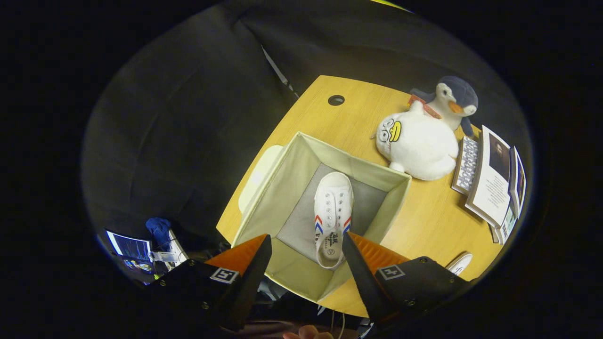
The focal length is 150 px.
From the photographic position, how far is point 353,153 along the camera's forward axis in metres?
0.392

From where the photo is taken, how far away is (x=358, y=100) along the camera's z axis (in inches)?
17.48

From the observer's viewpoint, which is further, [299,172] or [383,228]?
[299,172]

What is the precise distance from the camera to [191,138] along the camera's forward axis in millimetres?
543

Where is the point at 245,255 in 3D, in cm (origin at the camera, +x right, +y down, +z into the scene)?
(-4.7, 7.2, 9.9)

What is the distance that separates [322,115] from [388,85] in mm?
298

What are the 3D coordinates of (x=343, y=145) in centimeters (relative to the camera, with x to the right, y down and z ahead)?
(10.6, -9.7, 41.1)

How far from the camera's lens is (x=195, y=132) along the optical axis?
21.46 inches

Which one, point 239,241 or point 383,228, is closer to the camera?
point 383,228

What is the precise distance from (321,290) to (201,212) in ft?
2.830

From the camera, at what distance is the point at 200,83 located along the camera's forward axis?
423mm

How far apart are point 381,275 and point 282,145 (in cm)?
47.5

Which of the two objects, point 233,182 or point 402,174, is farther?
point 233,182

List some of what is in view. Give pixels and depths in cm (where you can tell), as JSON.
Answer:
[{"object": "desk", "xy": [325, 117], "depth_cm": 46.7}, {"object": "white duck plush", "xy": [417, 146], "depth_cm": 23.7}, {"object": "penguin plush", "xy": [454, 100]}, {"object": "fabric storage box", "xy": [278, 188], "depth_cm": 27.3}]

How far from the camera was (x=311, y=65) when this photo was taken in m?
0.518

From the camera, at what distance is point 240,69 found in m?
0.518

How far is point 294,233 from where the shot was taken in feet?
1.171

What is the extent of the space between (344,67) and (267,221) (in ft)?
2.154
